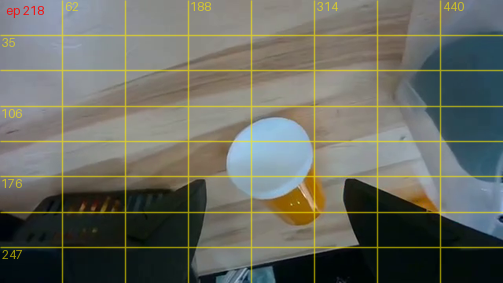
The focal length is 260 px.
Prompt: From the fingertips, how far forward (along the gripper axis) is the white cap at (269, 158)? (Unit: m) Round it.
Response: 0.02 m

